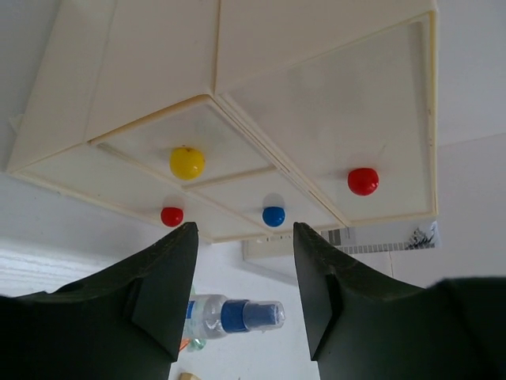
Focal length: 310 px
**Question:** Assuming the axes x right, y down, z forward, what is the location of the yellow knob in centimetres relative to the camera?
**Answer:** -3.7, -1.8, 16.7

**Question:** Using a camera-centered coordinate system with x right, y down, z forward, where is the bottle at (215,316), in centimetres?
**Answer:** -2.9, 8.7, 22.1

